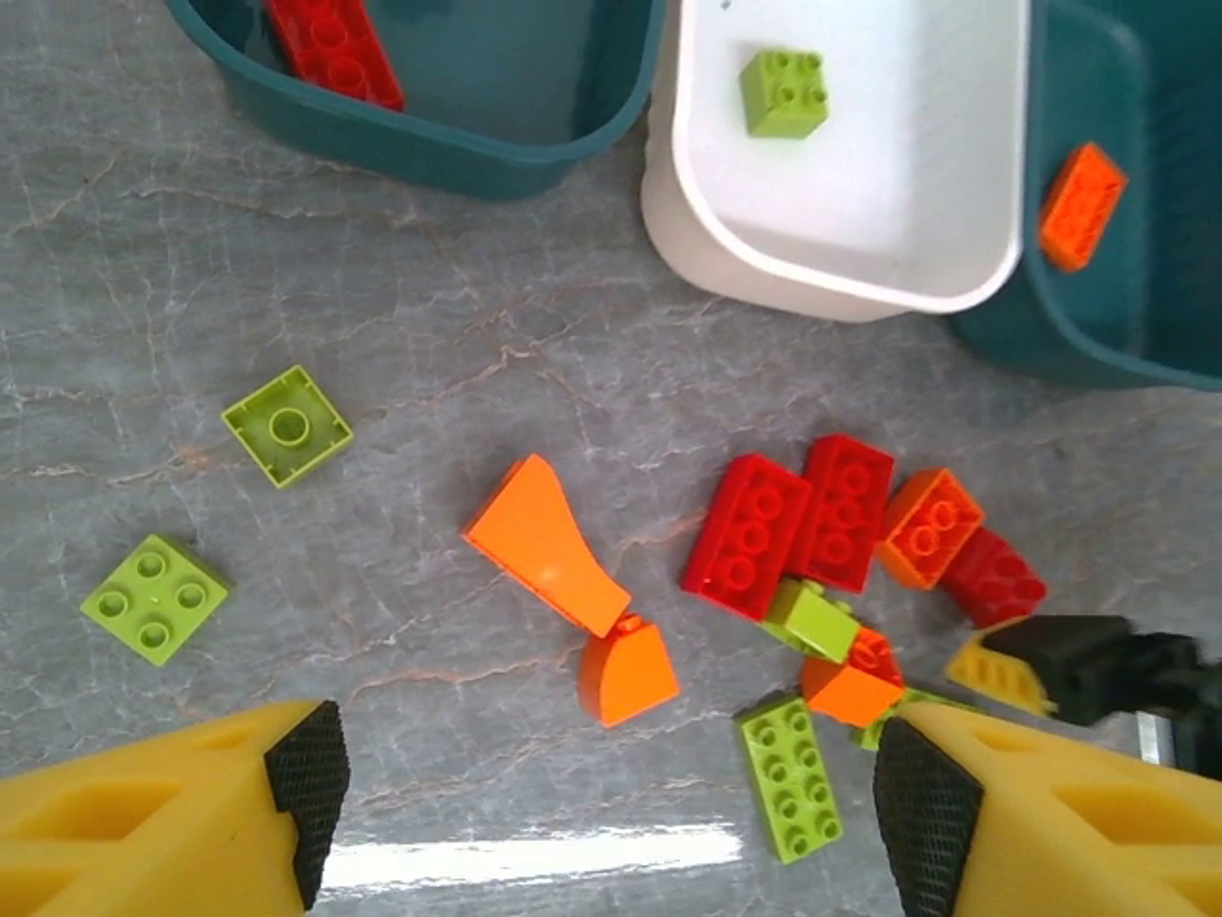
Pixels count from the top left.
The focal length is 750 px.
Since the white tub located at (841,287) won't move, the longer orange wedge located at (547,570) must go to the right in the image to meet it.
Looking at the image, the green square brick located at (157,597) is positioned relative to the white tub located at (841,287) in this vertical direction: down.
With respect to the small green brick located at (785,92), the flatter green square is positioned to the left in the frame.
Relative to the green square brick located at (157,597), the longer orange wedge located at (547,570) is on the right in the image.
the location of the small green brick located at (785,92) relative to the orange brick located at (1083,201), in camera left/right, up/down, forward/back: 6.8 inches to the left, 1.1 inches up and 2.3 inches back
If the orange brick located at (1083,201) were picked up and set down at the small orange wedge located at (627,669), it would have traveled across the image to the left.
